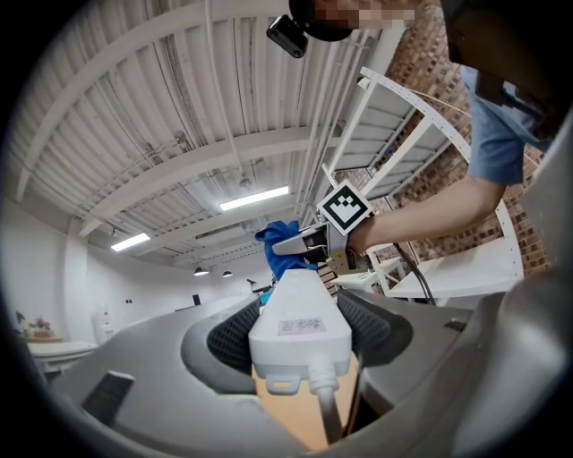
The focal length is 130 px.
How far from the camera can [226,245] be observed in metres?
3.994

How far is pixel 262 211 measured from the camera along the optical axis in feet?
10.404

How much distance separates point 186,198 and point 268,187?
5.456 feet

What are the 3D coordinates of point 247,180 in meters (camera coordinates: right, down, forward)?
(-0.658, -0.650, 1.801)

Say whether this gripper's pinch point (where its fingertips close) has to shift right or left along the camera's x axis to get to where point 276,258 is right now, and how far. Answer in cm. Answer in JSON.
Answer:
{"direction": "left", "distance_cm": 4.3}

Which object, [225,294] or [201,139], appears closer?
[201,139]

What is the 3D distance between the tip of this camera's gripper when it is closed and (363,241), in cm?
14.9

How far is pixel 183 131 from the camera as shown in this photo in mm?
1175

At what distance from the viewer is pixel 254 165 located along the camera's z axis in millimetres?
2120

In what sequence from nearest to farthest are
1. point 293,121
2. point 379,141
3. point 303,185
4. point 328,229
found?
point 328,229
point 379,141
point 293,121
point 303,185

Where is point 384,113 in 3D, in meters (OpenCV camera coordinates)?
(0.696, -0.873, 0.738)

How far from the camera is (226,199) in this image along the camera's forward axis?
8.750ft

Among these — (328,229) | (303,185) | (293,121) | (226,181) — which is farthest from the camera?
(303,185)

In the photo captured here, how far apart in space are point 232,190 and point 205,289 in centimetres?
375.7

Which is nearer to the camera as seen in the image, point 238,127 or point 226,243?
point 238,127

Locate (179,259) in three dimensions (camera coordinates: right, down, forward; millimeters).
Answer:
(-3774, 1120, 3601)

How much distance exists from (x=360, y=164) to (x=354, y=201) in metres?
1.468

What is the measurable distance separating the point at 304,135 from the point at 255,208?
1.996 m

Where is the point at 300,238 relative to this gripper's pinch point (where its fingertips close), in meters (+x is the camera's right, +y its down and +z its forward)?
(0.003, -0.032, 0.116)

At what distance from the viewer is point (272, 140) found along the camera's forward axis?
1593 millimetres

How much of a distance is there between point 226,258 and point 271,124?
168.84 inches

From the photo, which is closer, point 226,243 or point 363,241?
point 363,241

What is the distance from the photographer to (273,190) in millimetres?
2172

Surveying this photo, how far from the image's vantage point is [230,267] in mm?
4373

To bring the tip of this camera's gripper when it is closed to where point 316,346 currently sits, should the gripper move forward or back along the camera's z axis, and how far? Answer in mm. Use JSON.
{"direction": "back", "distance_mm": 60}

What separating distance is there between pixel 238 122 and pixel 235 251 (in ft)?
13.326

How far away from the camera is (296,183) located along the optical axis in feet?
10.045
